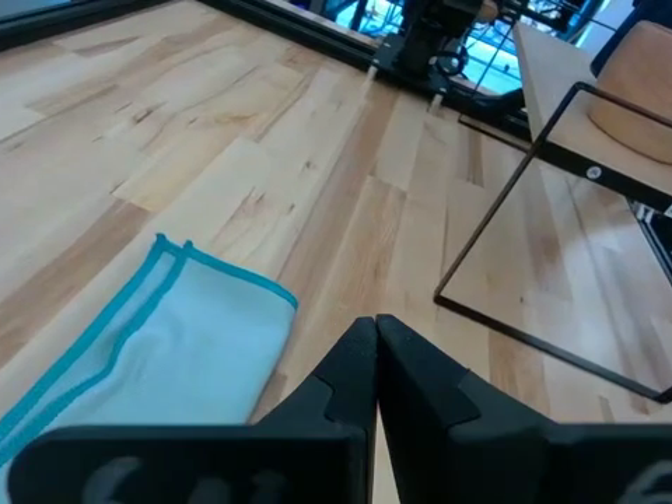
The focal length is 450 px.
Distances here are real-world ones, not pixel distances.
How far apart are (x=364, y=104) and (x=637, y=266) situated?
1.264 feet

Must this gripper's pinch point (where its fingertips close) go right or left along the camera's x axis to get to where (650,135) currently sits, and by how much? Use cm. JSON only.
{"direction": "right", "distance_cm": 19.5}

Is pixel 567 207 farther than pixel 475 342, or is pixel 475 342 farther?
pixel 567 207

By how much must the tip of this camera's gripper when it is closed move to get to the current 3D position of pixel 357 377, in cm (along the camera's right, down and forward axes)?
(-0.5, 0.0, -3.7)

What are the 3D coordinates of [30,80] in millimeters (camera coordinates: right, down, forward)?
(-273, -153, 399)

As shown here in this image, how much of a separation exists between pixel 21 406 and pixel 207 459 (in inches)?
8.34

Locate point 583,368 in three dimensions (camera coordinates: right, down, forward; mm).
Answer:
(197, 93, 360)

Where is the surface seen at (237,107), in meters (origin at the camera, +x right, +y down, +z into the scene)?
(-0.106, -0.156, 0.488)

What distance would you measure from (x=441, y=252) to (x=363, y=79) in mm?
373

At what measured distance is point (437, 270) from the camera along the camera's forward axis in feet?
1.279

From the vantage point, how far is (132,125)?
1.314ft

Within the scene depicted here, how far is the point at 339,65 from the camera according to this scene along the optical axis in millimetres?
687

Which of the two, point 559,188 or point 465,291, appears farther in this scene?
point 559,188

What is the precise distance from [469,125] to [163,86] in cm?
43.5

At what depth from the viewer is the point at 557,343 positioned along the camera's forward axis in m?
0.372

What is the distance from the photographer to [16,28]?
431 millimetres

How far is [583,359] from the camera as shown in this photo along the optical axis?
14.39 inches

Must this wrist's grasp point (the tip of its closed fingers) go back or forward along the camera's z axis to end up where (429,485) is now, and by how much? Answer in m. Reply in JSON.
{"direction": "back", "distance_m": 0.043}

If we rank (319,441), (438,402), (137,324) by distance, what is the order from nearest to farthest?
(319,441)
(438,402)
(137,324)

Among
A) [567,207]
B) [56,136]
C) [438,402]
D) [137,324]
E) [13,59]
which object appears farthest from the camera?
[567,207]

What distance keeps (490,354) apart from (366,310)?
10.0 cm

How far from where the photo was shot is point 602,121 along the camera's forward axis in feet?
1.045

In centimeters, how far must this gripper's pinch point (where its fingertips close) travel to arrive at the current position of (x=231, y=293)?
17.5

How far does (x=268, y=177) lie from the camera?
0.411 m

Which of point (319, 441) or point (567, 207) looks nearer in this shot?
point (319, 441)

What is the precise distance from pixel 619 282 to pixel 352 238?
30.6 centimetres

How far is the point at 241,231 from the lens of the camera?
34.5 cm
